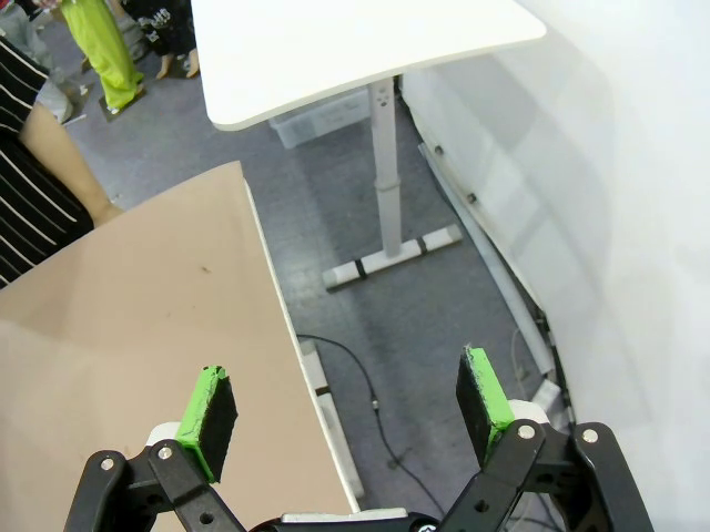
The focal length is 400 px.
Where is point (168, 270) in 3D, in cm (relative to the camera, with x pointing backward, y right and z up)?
(-46.4, -23.4, 0.4)

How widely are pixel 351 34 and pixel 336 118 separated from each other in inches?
46.28

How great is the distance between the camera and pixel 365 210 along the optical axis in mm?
1650

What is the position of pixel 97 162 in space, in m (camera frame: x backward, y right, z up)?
(-2.048, -1.590, 0.685)

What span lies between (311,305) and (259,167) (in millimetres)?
745

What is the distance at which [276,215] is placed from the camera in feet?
5.542

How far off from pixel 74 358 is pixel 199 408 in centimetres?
46.1

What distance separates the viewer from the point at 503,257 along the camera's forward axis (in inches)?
58.22

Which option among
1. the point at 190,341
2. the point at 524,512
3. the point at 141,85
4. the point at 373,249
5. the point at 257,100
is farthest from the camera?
the point at 141,85

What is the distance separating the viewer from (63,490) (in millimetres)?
346

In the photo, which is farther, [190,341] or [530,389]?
[530,389]

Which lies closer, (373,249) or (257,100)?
(257,100)

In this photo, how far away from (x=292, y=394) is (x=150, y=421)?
0.168m

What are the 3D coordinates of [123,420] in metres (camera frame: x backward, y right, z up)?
(-0.383, -0.264, -0.167)

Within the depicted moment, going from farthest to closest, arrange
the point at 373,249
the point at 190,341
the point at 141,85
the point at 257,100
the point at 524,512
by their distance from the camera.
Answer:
the point at 141,85
the point at 373,249
the point at 524,512
the point at 257,100
the point at 190,341

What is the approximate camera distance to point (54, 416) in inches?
15.47

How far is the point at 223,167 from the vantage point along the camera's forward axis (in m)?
0.524

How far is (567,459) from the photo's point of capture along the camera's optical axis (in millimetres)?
81

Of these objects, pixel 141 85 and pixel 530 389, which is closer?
pixel 530 389

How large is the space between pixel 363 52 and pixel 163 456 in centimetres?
67.0

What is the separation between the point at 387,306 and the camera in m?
1.486

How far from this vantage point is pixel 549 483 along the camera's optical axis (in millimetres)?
83

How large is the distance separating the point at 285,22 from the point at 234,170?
40.2 cm
